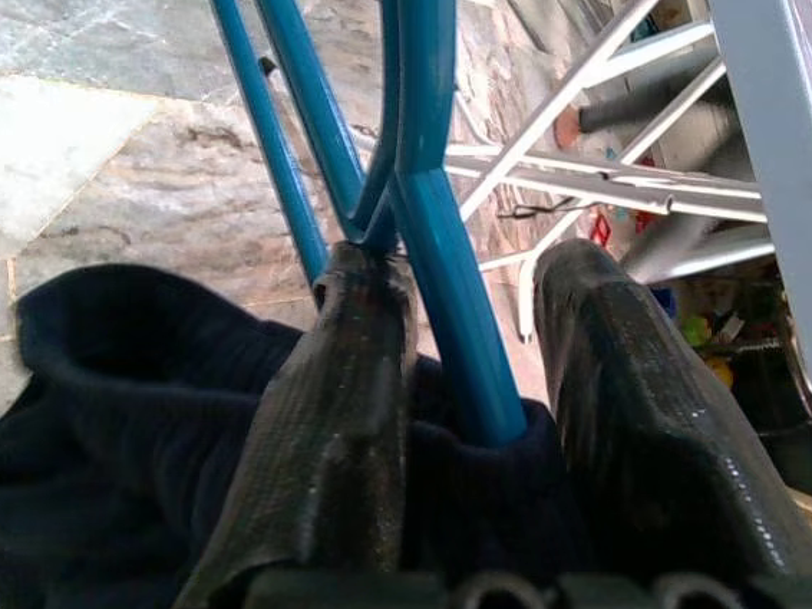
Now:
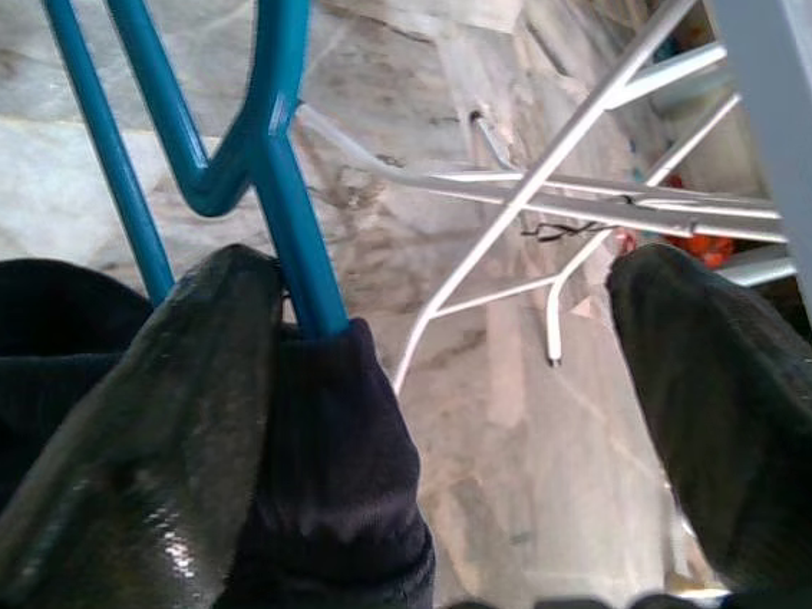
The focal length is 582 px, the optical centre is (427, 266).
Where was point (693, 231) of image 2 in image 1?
[669, 209]
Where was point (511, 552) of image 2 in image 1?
hidden
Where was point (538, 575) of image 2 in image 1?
hidden
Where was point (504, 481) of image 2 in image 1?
hidden
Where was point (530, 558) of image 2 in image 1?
hidden
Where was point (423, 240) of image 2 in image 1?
hidden
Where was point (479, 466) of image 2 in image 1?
hidden
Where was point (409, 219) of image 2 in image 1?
hidden
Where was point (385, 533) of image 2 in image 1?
moved
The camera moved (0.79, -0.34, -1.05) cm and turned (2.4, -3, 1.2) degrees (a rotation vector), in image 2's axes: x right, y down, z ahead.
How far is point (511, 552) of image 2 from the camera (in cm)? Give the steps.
Match in image 1: hidden, so can't triangulate
Depth ≈ 109.3 cm
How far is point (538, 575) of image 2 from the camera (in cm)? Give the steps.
Match in image 1: hidden, so can't triangulate
Depth ≈ 113.0 cm
